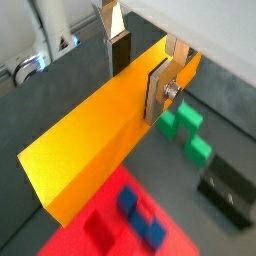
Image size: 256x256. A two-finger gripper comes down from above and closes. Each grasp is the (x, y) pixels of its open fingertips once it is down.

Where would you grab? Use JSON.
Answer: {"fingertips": [[117, 188], [140, 210]]}

